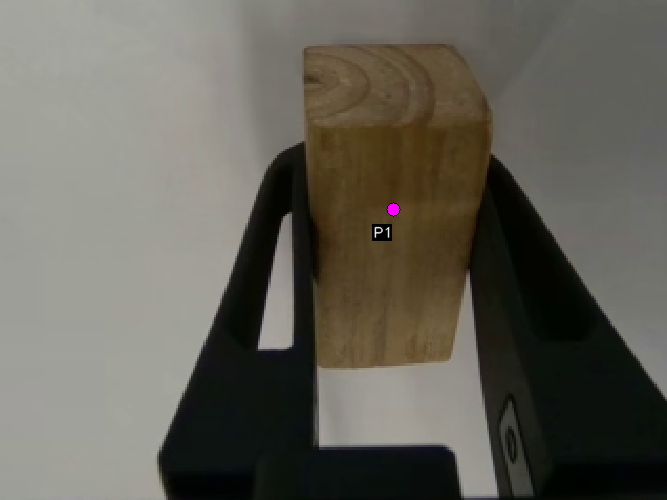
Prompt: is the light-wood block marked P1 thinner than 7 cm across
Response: Yes

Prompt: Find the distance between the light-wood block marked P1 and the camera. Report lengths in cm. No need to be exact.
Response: 10 cm

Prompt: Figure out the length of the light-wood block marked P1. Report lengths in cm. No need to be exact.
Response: 6 cm

